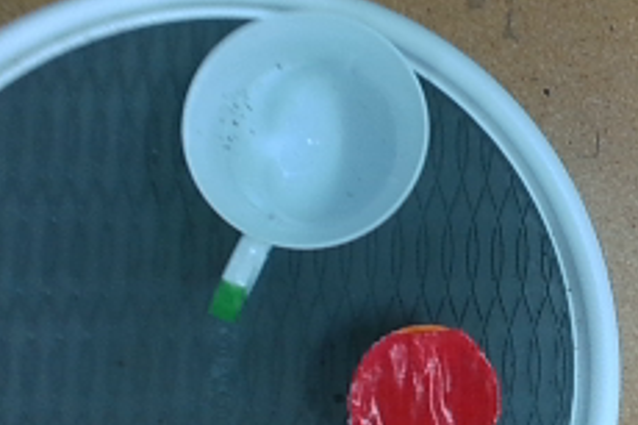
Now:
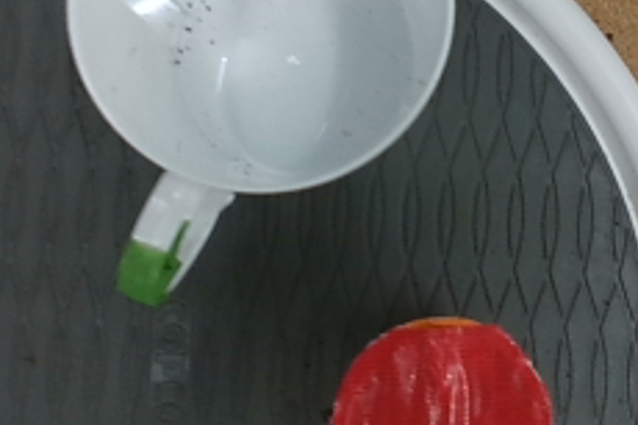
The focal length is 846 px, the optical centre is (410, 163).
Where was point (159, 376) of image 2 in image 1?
[216, 373]
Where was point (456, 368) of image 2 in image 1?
[433, 359]
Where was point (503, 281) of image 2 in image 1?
[464, 298]
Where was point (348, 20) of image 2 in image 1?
[349, 113]
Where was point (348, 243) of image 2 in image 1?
[351, 273]
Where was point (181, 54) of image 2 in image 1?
[231, 141]
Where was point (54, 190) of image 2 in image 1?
[135, 240]
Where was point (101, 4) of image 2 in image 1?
[195, 124]
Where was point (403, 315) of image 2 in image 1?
[392, 324]
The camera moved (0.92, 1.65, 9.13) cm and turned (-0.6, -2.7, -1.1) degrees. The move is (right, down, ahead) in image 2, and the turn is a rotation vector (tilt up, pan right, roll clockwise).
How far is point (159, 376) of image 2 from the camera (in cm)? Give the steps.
In image 1: (216, 373)
Lens distortion: small
With the camera's turn undone = (216, 373) rotated by (0.6, 2.7, 1.1) degrees = (254, 358)
Parallax in x = 254 - 159 = 95 px
Pixels from centre = 254 - 410 = -156 px
Depth = (focal length × move right - pixels from centre × move ahead) / parallax = (846 × 0.92 - (-156) × 9.13) / 95 = (778.32 - (-1424.28)) / 95 = 2202.6 / 95 = 23.2 cm
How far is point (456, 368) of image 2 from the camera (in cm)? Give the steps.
In image 1: (433, 359)
Lens distortion: small
With the camera's turn undone = (433, 359) rotated by (0.6, 2.7, 1.1) degrees = (469, 351)
Parallax in y = 351 - 368 = -17 px
Pixels from centre = 351 - 163 = 188 px
Depth = (focal length × move down - pixels from centre × move ahead) / parallax = (846 × 1.65 - 188 × 9.13) / (-17) = (1395.9 - 1716.44) / (-17) = -320.54 / (-17) = 18.9 cm
